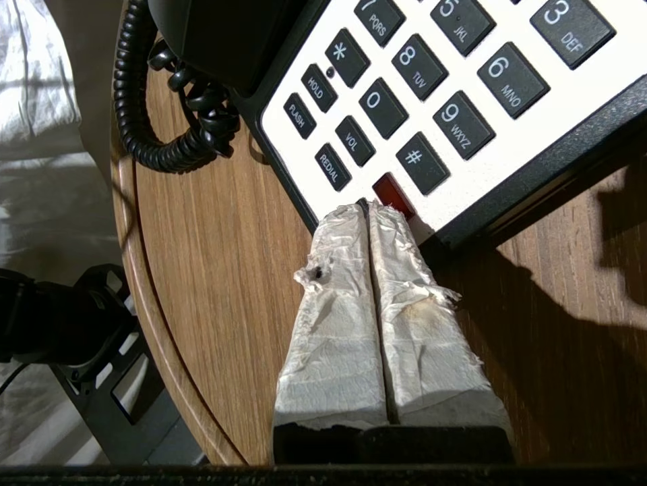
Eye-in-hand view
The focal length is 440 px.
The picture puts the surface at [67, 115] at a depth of 16.7 in.
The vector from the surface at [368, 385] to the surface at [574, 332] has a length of 3.8 in.
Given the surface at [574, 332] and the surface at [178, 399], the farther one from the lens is the surface at [178, 399].
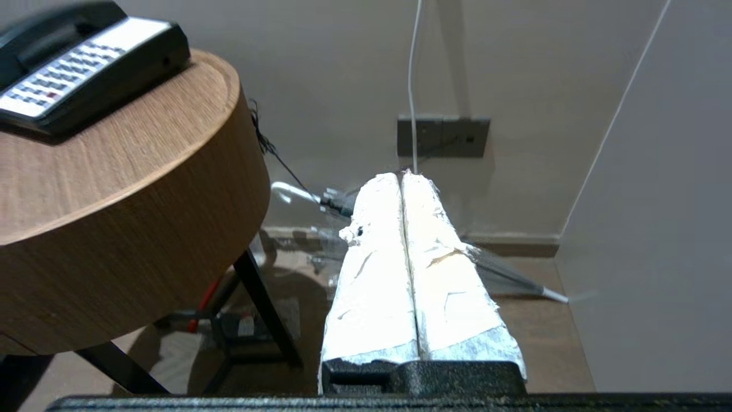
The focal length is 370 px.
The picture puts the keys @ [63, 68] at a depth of 16.4 in.
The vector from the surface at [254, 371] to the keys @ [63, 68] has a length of 25.8 in.
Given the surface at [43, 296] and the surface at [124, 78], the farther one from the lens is the surface at [124, 78].
